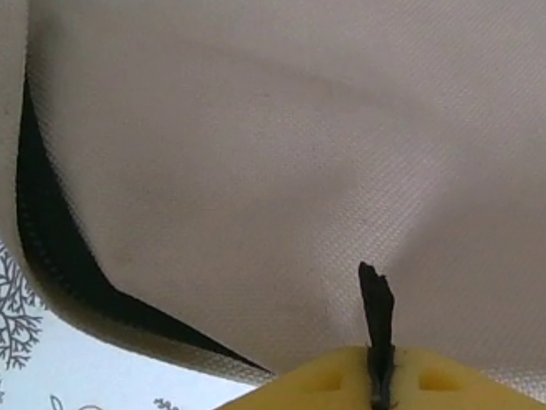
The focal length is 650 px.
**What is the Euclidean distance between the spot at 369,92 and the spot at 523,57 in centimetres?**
4.6 cm.

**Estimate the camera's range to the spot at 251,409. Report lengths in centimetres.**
7.7 cm.

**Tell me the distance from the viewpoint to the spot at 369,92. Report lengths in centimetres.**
15.0 cm.

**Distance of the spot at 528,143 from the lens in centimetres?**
15.7 cm.

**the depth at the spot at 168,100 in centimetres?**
14.1 cm.

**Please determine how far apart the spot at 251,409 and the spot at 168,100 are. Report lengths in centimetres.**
8.1 cm.

